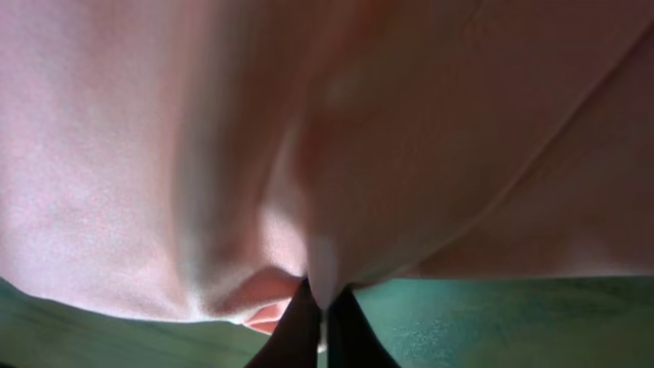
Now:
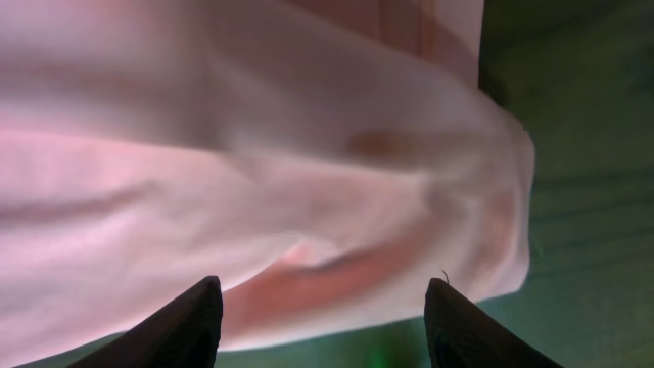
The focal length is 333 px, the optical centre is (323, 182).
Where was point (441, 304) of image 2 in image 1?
on the gripper
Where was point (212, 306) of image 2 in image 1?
on the gripper
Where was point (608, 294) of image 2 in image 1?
out of view
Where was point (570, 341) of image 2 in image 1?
out of view
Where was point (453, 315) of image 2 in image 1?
on the gripper
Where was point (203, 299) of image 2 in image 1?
on the gripper
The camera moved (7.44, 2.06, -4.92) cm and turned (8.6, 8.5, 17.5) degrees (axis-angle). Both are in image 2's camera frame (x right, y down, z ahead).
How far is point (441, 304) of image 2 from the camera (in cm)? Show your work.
In image 1: it moves with the camera, so can't triangulate
Depth by eye ≈ 8.3 cm
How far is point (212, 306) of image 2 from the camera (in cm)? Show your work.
In image 1: it moves with the camera, so can't triangulate
Depth by eye ≈ 8.7 cm
